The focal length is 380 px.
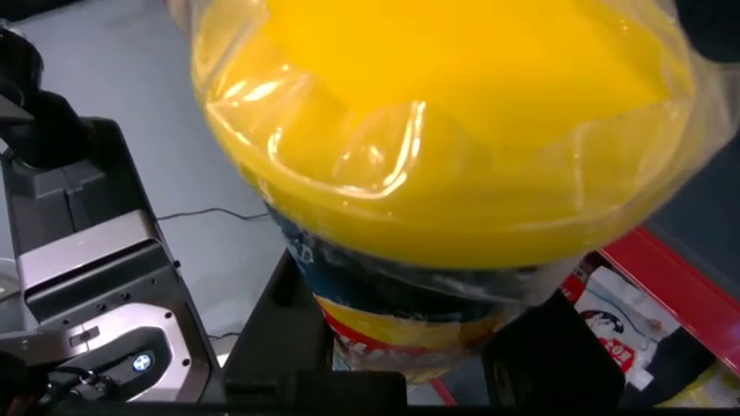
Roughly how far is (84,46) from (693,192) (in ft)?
7.891

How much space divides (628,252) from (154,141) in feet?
5.506

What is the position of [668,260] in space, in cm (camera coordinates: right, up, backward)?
(22.9, -3.9, -28.8)

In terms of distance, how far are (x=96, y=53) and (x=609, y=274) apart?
2269 millimetres

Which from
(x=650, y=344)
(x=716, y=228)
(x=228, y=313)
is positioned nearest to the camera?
(x=716, y=228)

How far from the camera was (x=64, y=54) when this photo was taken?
6.053ft

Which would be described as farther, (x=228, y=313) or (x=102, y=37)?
(x=102, y=37)

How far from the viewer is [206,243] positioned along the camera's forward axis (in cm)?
132.7

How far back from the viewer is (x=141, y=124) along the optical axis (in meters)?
1.604

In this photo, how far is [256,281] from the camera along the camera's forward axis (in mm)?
1259

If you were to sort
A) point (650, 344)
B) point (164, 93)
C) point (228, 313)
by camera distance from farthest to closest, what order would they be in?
point (164, 93), point (228, 313), point (650, 344)

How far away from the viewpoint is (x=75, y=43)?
1.886 meters

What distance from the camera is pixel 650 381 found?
593 millimetres

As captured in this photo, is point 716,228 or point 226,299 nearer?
point 716,228

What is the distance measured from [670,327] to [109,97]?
2068 millimetres

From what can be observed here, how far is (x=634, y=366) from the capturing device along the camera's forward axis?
589mm

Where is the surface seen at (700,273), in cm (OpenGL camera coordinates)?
(24.4, -4.7, -27.9)

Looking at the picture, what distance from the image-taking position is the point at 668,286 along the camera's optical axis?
292mm

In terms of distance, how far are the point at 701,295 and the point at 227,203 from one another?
1.360 metres

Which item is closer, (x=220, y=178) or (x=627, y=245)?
(x=627, y=245)

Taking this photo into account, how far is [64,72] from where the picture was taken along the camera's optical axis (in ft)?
5.848

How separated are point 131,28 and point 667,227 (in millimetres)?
2374

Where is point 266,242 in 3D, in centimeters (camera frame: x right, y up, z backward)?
(-34.8, -11.3, -132.6)
